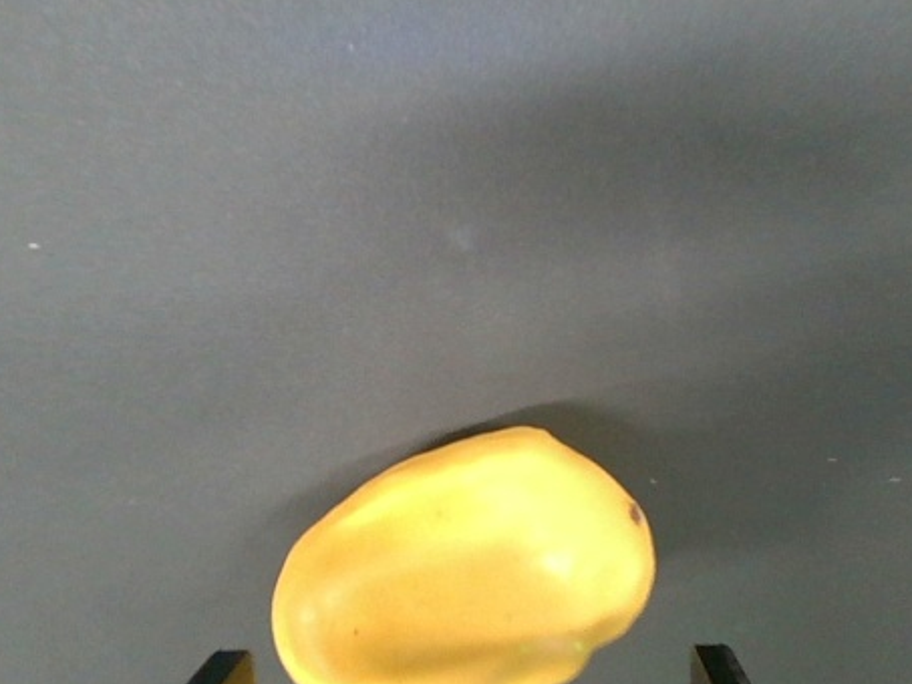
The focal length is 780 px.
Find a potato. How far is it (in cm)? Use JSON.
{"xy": [464, 602], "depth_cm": 15.7}
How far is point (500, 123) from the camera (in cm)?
15.2
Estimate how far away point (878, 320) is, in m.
0.175
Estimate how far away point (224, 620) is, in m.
0.208
